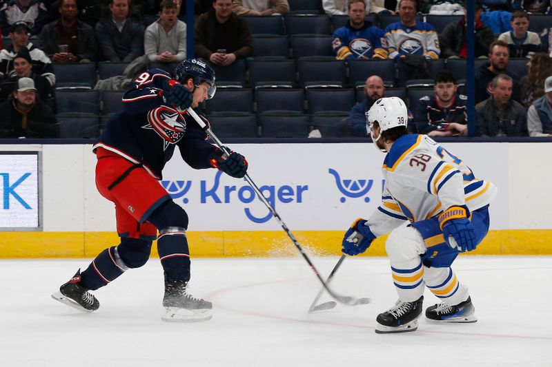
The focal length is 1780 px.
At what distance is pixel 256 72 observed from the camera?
12.6 m

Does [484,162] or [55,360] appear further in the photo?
[484,162]

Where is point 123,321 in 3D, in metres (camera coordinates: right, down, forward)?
(-0.63, 0.58, 7.43)

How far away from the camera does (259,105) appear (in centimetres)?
1219

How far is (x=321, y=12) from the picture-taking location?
1400cm

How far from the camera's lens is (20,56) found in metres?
12.2

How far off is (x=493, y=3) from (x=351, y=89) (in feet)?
6.47

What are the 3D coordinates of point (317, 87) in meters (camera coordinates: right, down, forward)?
(0.29, -0.67, 12.49)

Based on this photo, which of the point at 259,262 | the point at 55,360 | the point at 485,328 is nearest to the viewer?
the point at 55,360

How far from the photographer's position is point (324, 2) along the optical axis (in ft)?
46.0

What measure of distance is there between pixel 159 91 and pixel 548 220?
17.6ft

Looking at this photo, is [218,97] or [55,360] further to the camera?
[218,97]

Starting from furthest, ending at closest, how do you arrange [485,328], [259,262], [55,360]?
1. [259,262]
2. [485,328]
3. [55,360]

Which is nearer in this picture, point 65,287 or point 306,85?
point 65,287

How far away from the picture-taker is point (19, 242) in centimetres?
1178

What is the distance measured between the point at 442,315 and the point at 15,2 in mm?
7165

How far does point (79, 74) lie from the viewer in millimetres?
12289

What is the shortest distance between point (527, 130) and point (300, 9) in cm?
250

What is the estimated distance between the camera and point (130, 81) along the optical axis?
40.3 feet

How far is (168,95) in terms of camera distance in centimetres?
727

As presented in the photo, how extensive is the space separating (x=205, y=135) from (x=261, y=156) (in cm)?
389

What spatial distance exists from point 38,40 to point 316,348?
6.79 meters

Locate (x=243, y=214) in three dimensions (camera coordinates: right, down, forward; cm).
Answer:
(-22, 21, 1198)
